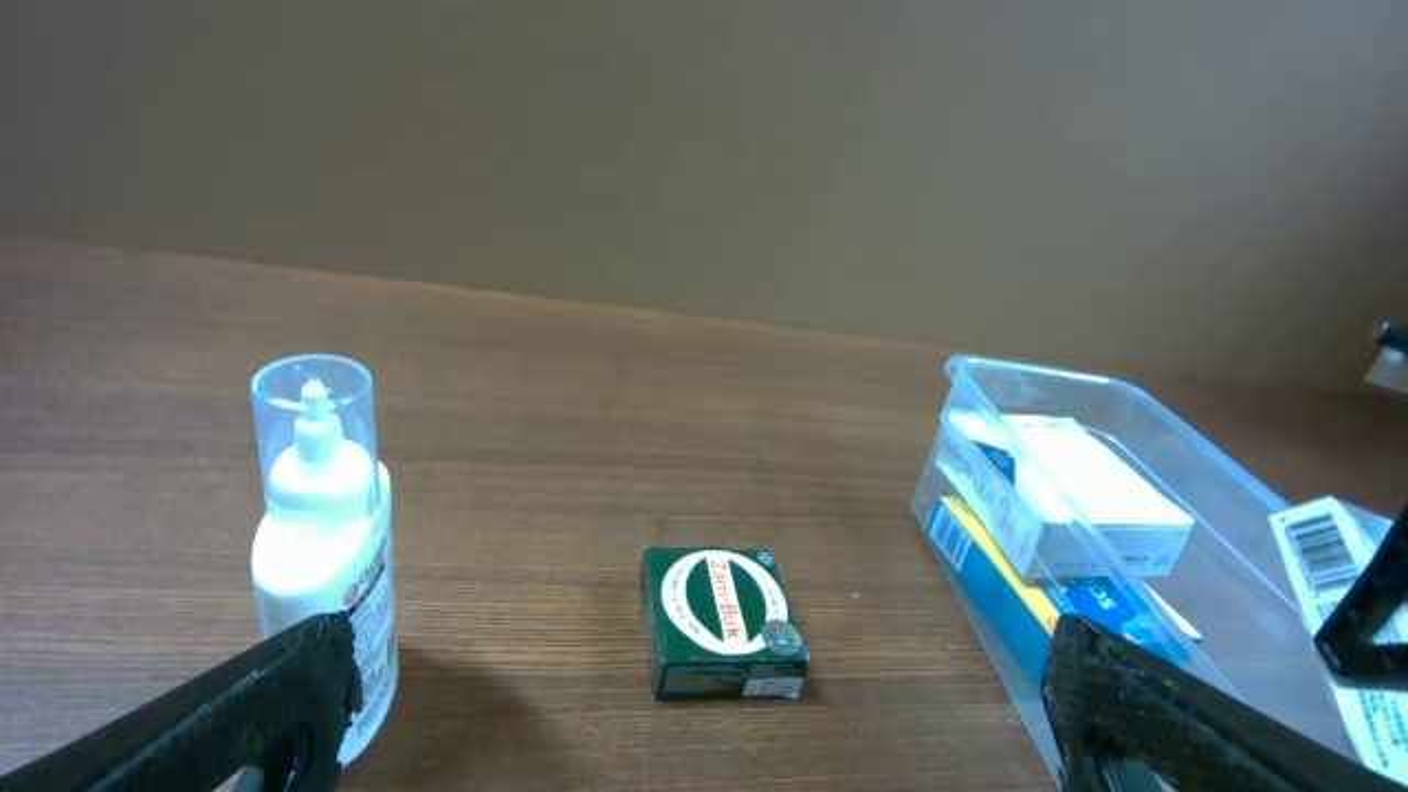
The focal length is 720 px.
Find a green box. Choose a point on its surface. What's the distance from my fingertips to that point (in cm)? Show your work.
Where the fingertips would meet: pixel (701, 650), depth: about 9.5 cm
Green box: pixel (720, 623), depth: about 29.6 cm
Forward = object depth - fingertip depth = 29.6 - 9.5 = 20.1 cm
Right of the fingertips: about 0.6 cm
Down from the fingertips: about 6.0 cm
Distance = sqrt(forward^2 + right^2 + down^2) = sqrt(20.1^2 + 0.6^2 + 6.0^2) = 21.0 cm
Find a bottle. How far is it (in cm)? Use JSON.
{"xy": [324, 542], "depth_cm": 19.6}
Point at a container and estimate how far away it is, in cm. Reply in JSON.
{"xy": [1224, 586], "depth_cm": 35.4}
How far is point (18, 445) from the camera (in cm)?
33.7
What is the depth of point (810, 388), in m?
0.555
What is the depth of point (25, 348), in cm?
40.2
